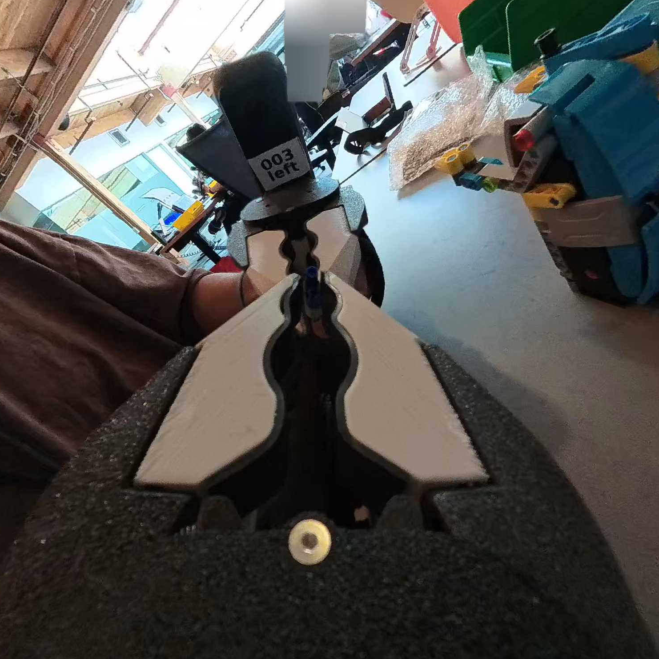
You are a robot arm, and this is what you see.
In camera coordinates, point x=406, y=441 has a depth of 2.8 inches.
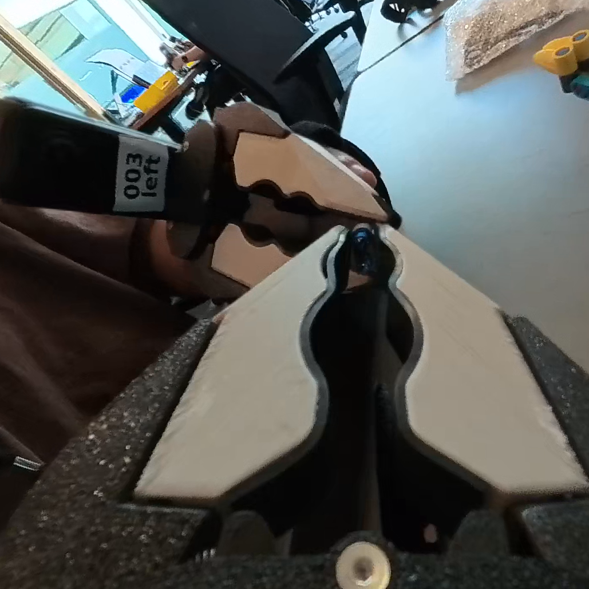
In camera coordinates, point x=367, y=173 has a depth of 9.3 inches.
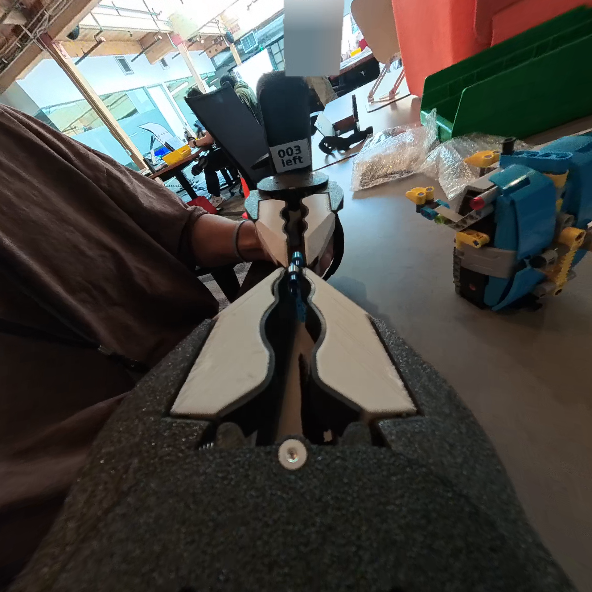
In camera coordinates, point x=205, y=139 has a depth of 119.2 inches.
